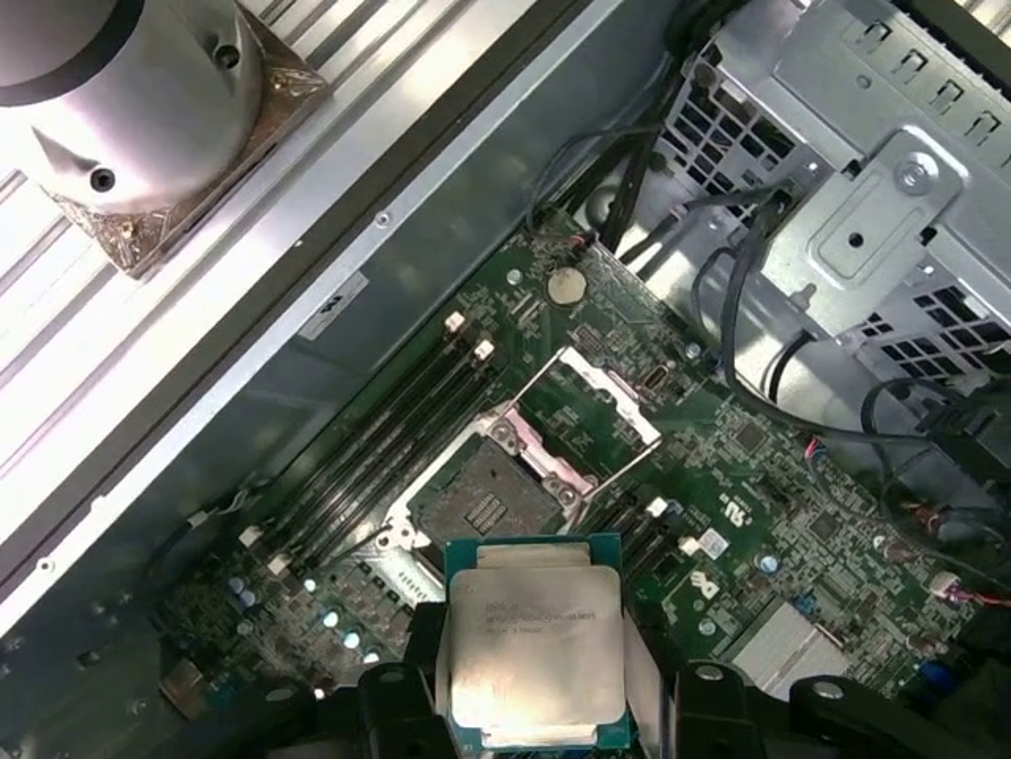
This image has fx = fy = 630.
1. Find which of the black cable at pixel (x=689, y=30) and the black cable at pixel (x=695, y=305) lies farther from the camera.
The black cable at pixel (x=695, y=305).
